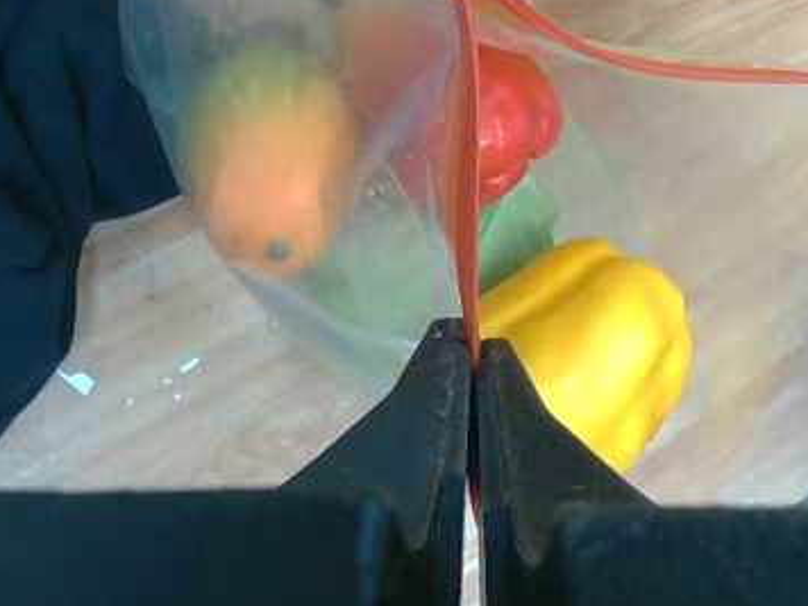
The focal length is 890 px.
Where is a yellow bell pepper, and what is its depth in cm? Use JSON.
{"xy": [591, 316], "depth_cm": 26.7}
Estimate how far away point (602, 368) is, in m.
0.263
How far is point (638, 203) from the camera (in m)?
0.429
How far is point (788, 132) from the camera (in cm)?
46.1
